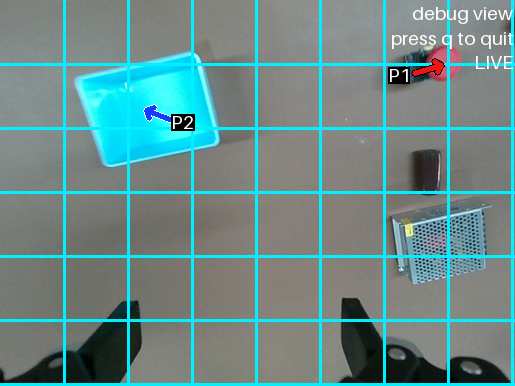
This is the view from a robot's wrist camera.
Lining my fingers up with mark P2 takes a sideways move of 0.152m left.
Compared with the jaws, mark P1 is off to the right.
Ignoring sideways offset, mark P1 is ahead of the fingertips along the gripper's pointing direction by 0.236m.
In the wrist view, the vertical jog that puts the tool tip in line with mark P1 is 0.172m up.
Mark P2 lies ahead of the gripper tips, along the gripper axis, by 0.316m.
